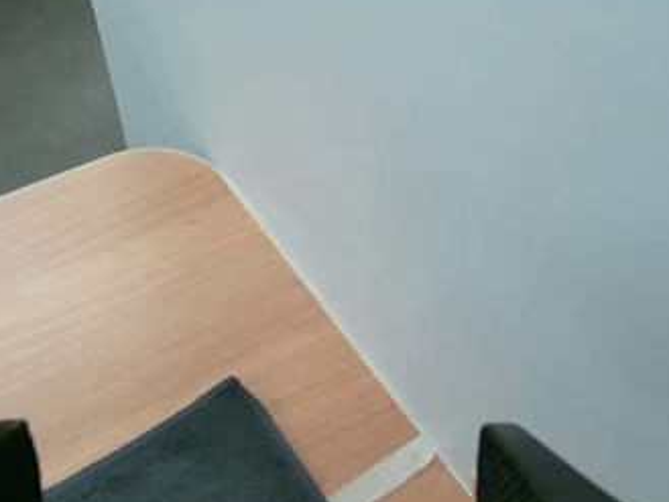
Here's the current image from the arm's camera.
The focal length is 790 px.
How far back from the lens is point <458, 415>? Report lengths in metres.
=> Roughly 0.281 m.
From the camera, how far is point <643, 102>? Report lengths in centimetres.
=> Depth: 14.4 cm.
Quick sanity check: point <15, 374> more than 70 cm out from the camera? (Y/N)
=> N
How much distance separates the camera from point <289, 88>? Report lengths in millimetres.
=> Its depth is about 282 mm.
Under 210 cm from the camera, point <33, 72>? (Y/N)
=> Y
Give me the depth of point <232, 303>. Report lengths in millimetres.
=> It's about 351 mm away.
